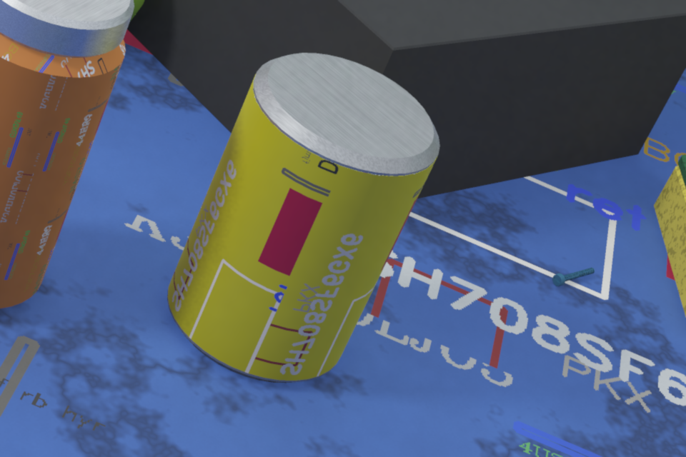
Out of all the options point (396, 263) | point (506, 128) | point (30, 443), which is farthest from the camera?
point (506, 128)

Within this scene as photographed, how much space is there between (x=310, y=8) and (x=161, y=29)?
100mm

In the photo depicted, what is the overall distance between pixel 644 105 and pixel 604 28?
0.292 ft

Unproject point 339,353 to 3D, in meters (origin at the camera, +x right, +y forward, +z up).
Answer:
(-0.001, 0.768, -0.049)

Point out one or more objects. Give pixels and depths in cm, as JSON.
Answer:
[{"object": "bolt", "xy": [562, 278], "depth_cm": 89.1}]

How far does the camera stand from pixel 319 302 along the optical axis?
2.404 ft

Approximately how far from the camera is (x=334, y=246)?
717 mm

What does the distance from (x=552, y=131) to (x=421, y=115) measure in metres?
0.224

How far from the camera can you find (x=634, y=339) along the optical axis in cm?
88.2

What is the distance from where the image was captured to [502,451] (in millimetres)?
778

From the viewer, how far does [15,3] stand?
2.143ft

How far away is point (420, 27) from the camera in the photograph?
0.841 meters

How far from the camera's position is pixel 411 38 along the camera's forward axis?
0.829 m

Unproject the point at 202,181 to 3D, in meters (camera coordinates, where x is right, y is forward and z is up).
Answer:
(-0.061, 0.855, 0.021)

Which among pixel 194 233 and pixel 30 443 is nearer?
pixel 30 443

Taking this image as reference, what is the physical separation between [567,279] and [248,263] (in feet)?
0.717

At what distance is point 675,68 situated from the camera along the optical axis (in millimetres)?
993

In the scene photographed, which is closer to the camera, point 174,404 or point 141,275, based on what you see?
point 174,404
